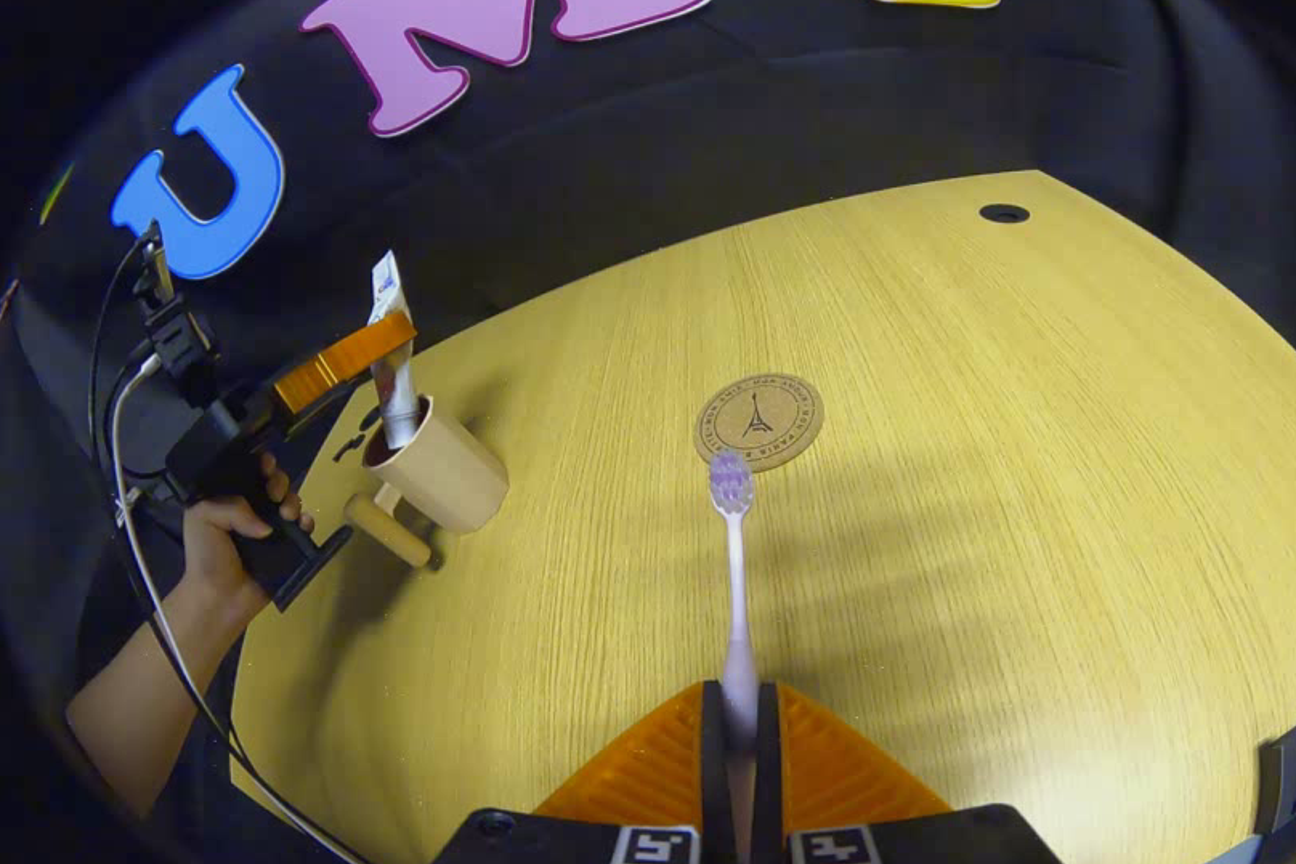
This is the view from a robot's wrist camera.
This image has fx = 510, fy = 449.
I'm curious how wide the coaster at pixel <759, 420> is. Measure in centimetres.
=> 9.1 cm
